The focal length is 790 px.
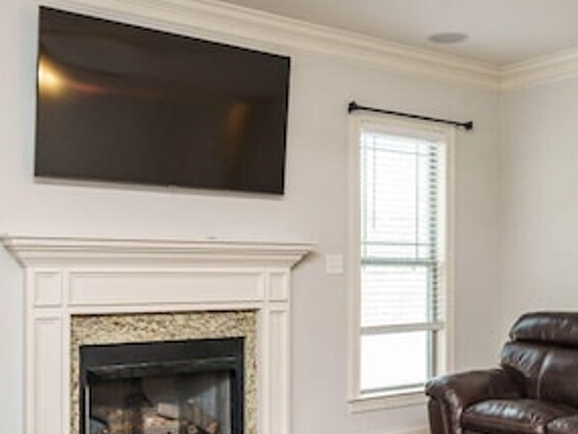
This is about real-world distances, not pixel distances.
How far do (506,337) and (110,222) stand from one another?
3187 millimetres

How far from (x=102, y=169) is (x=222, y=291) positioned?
3.14 ft

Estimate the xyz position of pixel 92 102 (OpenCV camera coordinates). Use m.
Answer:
(-1.00, -0.58, 4.19)

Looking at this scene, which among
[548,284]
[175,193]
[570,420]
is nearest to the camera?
[570,420]

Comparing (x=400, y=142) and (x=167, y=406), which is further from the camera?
(x=400, y=142)

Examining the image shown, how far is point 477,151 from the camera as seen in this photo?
5.89 meters

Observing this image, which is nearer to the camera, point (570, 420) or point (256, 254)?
point (570, 420)

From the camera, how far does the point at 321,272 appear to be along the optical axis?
16.6 feet

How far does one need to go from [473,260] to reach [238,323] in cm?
205

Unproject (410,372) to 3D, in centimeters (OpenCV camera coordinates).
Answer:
(87, 111, 553)

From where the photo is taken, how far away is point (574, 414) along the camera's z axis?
4.03 meters

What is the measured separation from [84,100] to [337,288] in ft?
6.46

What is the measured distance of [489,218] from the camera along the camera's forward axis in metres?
5.94

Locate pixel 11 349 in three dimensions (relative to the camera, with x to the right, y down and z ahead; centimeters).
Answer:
(-136, 66, 399)

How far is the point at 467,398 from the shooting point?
4.44 metres

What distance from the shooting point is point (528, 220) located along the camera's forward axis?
5.77m

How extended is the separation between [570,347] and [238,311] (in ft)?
6.68

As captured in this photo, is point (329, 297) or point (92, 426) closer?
point (92, 426)

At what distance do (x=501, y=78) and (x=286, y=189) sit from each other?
7.09ft

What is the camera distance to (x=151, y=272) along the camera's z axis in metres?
4.36

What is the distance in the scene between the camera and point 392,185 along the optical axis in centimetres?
549

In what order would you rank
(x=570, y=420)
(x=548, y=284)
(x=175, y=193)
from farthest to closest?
1. (x=548, y=284)
2. (x=175, y=193)
3. (x=570, y=420)

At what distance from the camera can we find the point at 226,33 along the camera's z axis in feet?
15.6
